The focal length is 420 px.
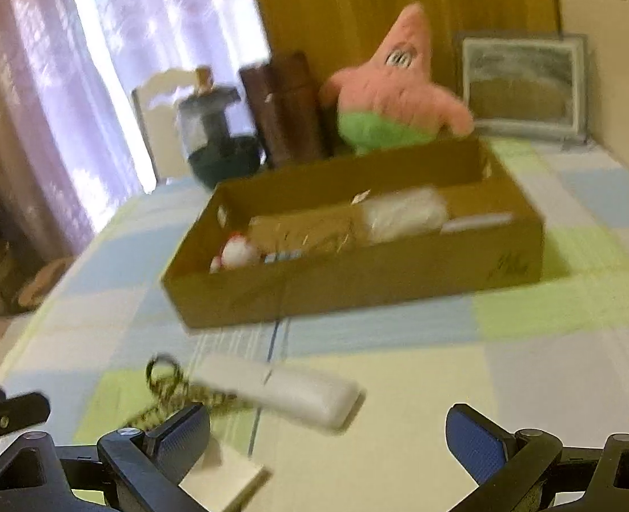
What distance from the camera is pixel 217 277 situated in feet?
1.177

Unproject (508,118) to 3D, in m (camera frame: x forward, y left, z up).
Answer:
(0.602, -0.301, 0.223)

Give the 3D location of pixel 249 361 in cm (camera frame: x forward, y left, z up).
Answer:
(32.9, 5.2, -8.3)

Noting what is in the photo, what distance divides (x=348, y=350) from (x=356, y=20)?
0.542 metres

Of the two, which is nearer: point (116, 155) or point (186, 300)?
point (186, 300)

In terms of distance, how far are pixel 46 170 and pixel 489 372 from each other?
6.665 ft

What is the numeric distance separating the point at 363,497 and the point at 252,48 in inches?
60.16

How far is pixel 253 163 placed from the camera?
69.4 cm

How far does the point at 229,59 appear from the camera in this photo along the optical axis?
146.9cm

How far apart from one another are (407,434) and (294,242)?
0.925 feet

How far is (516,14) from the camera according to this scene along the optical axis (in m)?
0.575

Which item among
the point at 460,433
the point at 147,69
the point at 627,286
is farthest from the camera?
the point at 147,69

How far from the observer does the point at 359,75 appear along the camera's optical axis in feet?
1.979

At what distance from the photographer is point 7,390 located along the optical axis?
1.274 feet

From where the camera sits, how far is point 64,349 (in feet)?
1.409

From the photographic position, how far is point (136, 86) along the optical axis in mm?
1488

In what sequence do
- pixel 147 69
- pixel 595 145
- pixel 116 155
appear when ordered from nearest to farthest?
pixel 595 145
pixel 147 69
pixel 116 155

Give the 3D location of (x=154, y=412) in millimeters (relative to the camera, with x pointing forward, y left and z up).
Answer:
(297, 124, -117)

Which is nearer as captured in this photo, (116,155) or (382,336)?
(382,336)

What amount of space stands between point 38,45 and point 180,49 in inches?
26.60

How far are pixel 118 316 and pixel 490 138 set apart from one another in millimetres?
593

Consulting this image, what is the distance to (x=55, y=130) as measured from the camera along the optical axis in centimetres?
158.1

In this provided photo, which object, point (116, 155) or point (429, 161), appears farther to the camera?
point (116, 155)
